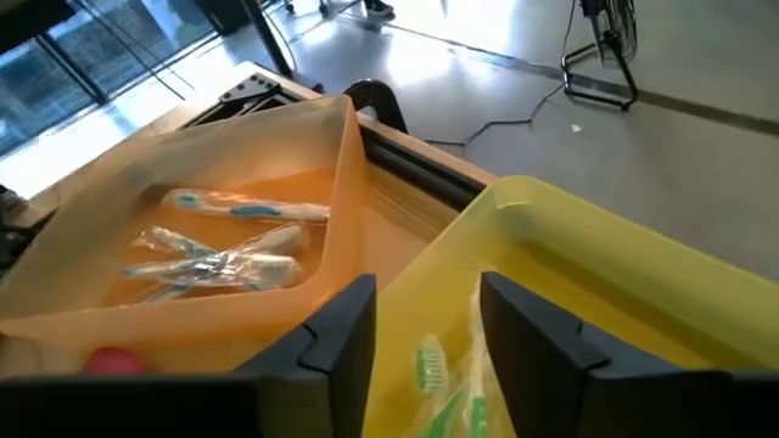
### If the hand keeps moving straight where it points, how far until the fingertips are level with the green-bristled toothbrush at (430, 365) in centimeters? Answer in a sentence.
To be level with the green-bristled toothbrush at (430, 365), the gripper must still advance 7.6 cm.

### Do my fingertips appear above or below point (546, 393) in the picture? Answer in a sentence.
In the picture, the fingertips are above point (546, 393).

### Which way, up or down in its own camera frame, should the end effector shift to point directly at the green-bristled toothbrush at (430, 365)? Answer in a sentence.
In the camera picture, the jaws need to travel toward the green-bristled toothbrush at (430, 365) by going down.

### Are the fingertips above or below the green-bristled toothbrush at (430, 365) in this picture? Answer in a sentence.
In the picture, the fingertips are above the green-bristled toothbrush at (430, 365).

